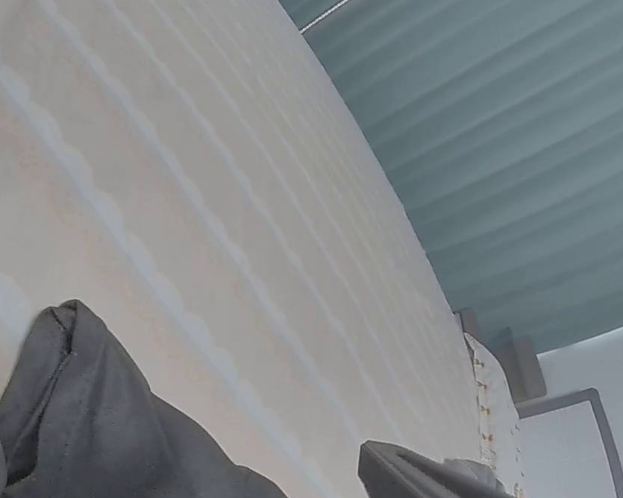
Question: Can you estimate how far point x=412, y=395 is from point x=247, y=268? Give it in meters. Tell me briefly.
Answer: Point x=412, y=395 lies at a distance from point x=247, y=268 of about 0.405 m.

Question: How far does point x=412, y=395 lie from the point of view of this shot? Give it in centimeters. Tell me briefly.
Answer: The distance between the lens and point x=412, y=395 is 57.0 cm.

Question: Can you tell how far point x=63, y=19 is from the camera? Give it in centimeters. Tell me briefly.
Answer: The distance between the lens and point x=63, y=19 is 20.0 cm.

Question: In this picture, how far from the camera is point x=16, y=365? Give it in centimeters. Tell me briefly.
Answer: From the lens, point x=16, y=365 is about 11.0 cm away.

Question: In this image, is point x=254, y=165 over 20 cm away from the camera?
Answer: yes

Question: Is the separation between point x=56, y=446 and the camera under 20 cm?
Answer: yes

